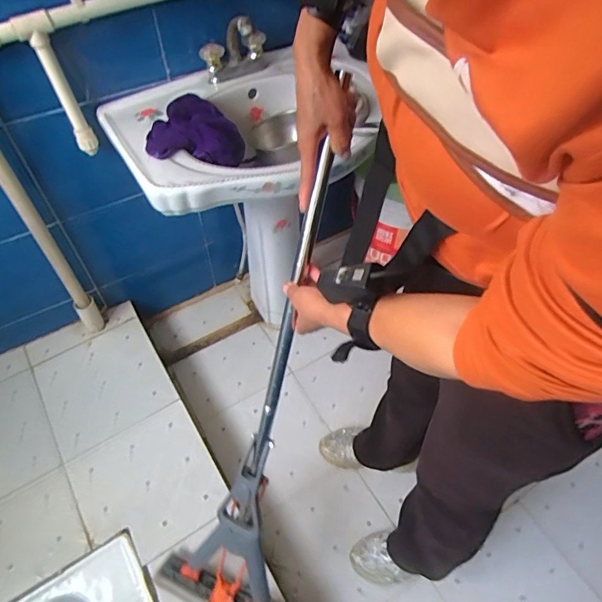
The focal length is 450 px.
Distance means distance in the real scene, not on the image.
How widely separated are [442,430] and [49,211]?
0.987 meters

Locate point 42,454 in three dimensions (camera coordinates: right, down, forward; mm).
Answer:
(-633, 376, 1094)

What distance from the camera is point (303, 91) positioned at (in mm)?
502

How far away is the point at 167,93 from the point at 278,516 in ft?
3.372

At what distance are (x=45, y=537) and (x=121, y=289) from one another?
65.5cm

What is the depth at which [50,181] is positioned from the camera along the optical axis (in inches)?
40.59

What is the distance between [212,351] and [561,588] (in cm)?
109.4

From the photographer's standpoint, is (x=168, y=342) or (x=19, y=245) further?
(x=168, y=342)

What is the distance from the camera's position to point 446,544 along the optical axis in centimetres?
79.9

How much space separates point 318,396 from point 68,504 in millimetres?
687

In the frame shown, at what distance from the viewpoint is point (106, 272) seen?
1.272 m

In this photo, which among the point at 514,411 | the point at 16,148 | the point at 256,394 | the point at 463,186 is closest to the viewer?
the point at 463,186

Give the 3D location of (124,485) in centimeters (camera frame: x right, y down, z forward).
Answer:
(-41.3, 43.2, 104.7)

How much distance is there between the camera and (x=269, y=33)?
1032mm

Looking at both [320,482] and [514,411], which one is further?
[320,482]

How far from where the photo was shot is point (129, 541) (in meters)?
0.971

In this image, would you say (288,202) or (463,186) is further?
(288,202)

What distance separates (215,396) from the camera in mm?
1312

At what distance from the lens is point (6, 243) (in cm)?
110.2

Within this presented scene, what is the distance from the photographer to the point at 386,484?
45.93 inches

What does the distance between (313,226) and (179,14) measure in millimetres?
673

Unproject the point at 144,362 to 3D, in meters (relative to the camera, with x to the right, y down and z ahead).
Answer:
(-0.434, 0.171, 1.238)

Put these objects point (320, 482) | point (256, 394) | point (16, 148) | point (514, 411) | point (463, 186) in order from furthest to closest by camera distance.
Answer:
point (256, 394) > point (320, 482) > point (16, 148) > point (514, 411) > point (463, 186)
